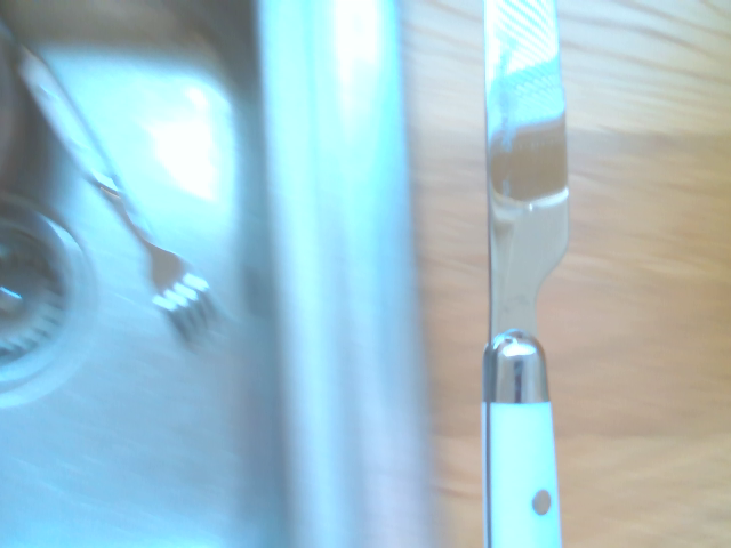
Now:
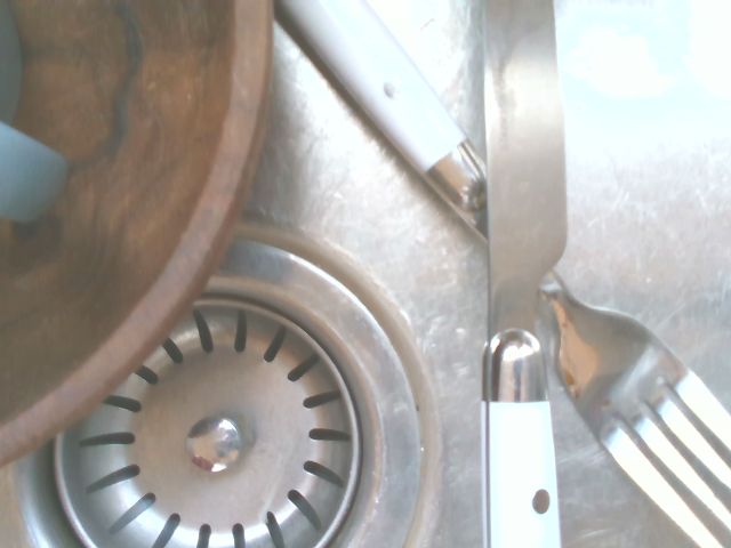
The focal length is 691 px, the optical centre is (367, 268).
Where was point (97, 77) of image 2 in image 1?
out of view
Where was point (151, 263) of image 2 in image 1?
out of view
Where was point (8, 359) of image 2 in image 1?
out of view
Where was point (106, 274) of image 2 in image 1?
out of view
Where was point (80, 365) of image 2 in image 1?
out of view
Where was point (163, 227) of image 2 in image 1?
out of view
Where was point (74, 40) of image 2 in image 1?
out of view
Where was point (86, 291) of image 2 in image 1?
out of view
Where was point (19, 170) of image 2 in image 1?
out of view
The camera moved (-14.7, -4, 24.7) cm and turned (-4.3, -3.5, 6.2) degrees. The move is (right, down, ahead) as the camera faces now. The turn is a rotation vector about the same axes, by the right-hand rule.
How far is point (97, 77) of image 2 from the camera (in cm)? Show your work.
In image 1: out of view, so can't triangulate
Depth by eye ≈ 15.9 cm
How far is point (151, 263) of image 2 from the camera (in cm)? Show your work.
In image 1: out of view, so can't triangulate
Depth by eye ≈ 14.3 cm
